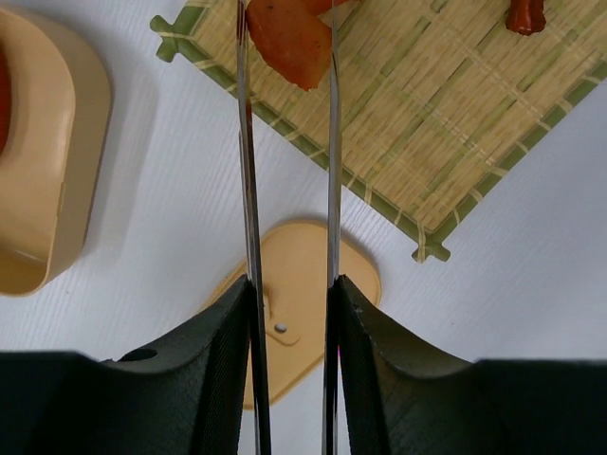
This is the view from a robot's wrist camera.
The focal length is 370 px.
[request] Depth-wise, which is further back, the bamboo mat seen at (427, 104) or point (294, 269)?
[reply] point (294, 269)
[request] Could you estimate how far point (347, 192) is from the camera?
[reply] 25.4 centimeters
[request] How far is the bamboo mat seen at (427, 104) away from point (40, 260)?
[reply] 31.1 centimeters
